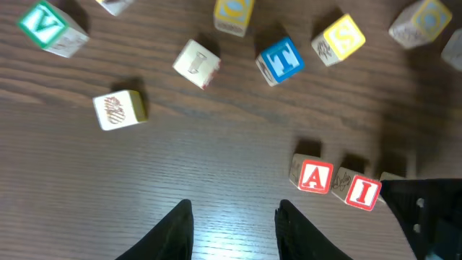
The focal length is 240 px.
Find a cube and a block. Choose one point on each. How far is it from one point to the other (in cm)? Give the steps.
Cube: at (196, 64), depth ≈ 20.3 cm
Block: at (341, 40), depth ≈ 20.9 cm
Difference across the image ≈ 13.0 cm
Depth difference = 20.9 − 20.3 = 0.6 cm
Total distance = √(difference across the image² + depth difference²) = √(13.0² + 0.6²) = 13.0 cm
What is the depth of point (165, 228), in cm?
7.1
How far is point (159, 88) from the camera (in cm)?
23.3
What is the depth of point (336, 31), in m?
0.208
